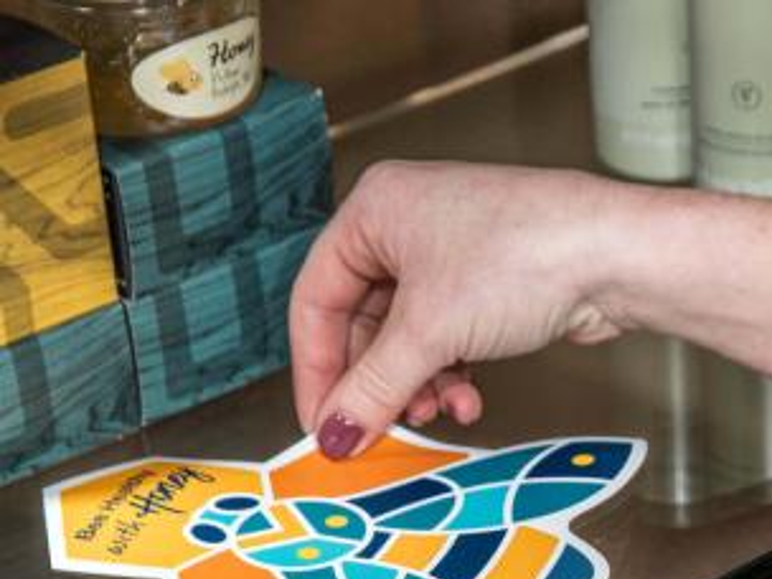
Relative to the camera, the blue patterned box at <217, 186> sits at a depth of 1.4 meters.
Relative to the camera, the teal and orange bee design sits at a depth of 1.4 meters.
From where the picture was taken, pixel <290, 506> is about 1.4 meters away.
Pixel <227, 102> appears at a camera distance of 1.4 meters.
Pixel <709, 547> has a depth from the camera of 1.4 meters.
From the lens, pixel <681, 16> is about 1.5 meters away.
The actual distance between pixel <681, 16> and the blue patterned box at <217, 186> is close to 0.2 meters.
